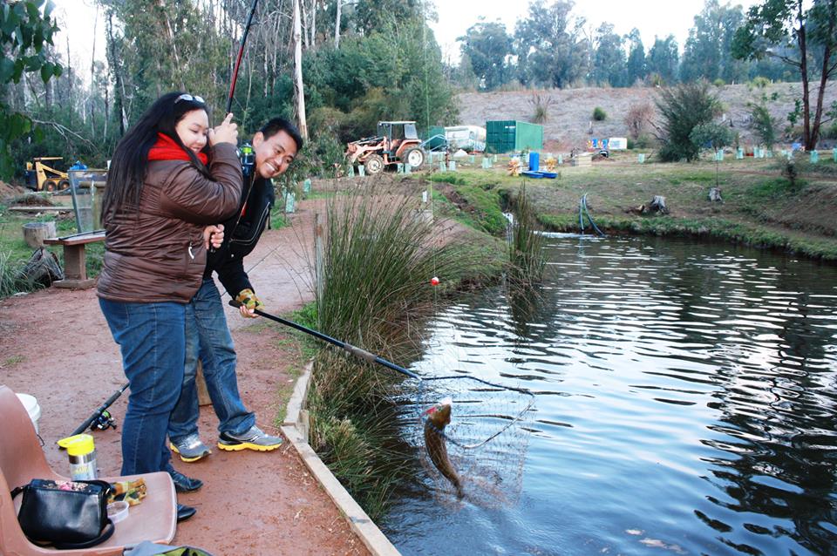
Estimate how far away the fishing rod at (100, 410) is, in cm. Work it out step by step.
Edges: (73, 435), (129, 383)
True size ≈ 35.7 cm
Size in the image = √((129 - 73)² + (435 - 383)²) = 76 px
Focal length ≈ 720 px
Depth = focal length × true size / size in the image = 720 × 35.7 / 76 = 338.2 cm
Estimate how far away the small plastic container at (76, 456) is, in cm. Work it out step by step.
Edges: (77, 434), (77, 480)
True size ≈ 16.0 cm
Size in the image = 480 - 434 = 46 px
Depth = focal length × true size / size in the image = 720 × 16.0 / 46 = 250.4 cm
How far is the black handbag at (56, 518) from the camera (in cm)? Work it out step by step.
Edges: (10, 495), (109, 495)
True size ≈ 30.0 cm
Size in the image = 109 - 10 = 99 px
Depth = focal length × true size / size in the image = 720 × 30.0 / 99 = 218.2 cm
